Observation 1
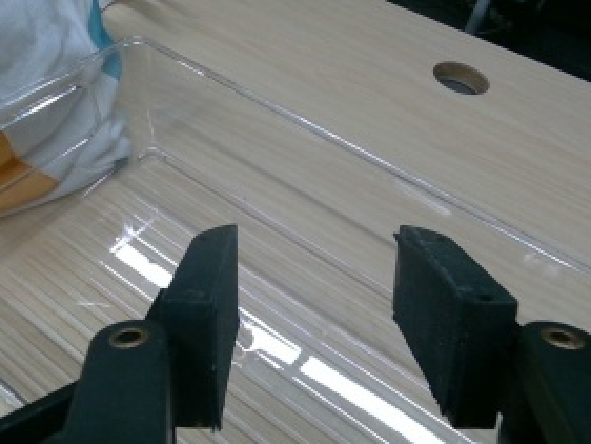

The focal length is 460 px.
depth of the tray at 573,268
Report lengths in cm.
27.9
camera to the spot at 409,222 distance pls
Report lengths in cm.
28.4
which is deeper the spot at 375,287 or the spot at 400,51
spot at 400,51
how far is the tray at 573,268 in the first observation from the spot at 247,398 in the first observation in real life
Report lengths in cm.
21.1
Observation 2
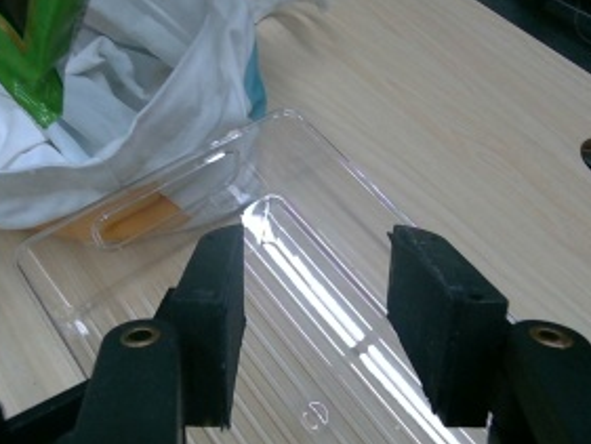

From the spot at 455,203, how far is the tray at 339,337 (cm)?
13.4
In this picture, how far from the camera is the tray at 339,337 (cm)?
26.3
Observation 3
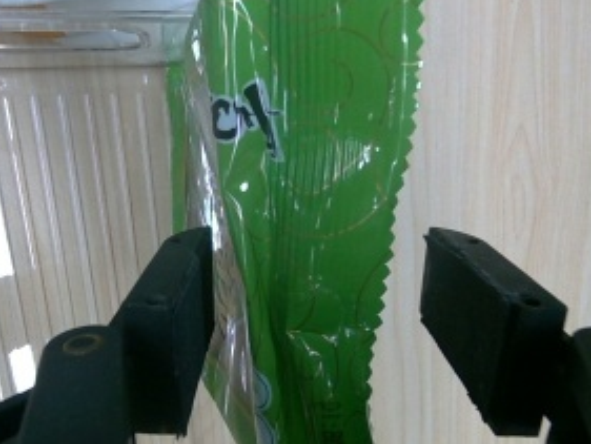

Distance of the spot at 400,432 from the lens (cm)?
25.9
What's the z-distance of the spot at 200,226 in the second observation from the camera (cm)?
29.2
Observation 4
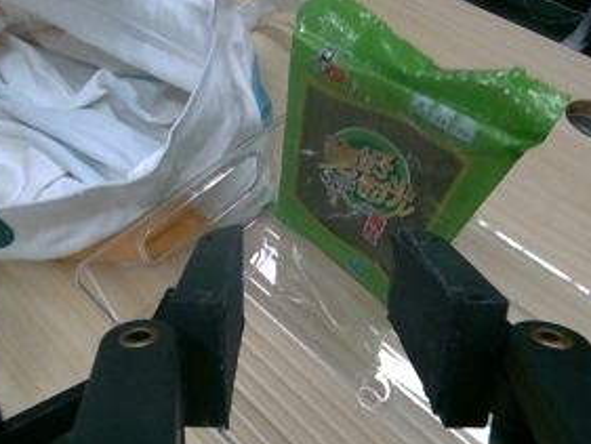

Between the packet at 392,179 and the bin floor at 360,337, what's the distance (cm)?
10.2
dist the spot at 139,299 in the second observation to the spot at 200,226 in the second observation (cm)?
6.1
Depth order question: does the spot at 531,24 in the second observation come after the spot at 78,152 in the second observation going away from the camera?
Yes.
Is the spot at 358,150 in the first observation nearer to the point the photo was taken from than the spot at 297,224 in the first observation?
No.
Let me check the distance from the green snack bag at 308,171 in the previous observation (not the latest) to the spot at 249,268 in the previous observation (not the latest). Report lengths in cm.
1.9
